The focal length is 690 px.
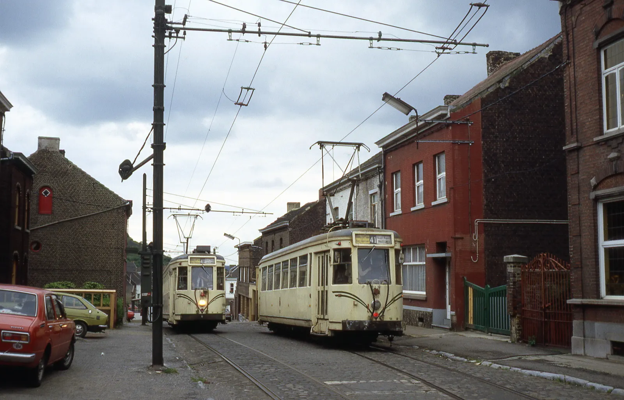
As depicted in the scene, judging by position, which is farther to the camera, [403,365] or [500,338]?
[500,338]

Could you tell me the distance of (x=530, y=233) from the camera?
2275 cm

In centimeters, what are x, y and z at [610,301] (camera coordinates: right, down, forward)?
(603, 204, 1391)

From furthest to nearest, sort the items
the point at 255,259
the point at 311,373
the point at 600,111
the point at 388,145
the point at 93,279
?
the point at 255,259 → the point at 93,279 → the point at 388,145 → the point at 600,111 → the point at 311,373

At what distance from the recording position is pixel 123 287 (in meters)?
43.2

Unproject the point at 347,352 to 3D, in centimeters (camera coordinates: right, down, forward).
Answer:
(84, 360, 1634)

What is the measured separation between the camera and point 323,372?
1243cm

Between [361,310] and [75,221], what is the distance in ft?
94.4

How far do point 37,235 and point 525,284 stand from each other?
31393 millimetres

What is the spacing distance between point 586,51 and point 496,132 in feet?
24.5

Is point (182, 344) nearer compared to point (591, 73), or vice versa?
point (591, 73)

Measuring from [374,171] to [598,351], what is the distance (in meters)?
16.9

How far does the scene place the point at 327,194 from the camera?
2330 cm

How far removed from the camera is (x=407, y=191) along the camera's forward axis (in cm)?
2647

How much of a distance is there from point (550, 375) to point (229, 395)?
5539mm

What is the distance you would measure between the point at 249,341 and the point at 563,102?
13194 mm

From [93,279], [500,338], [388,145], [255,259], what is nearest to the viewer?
[500,338]

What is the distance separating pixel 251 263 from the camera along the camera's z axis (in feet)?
195

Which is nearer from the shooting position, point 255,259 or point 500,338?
point 500,338

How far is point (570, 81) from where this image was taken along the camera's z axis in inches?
621

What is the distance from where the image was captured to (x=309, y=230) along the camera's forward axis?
49469mm

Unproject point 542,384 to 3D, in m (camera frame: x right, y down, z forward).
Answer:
(3.67, 2.95, 11.01)

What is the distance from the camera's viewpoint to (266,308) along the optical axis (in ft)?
80.2
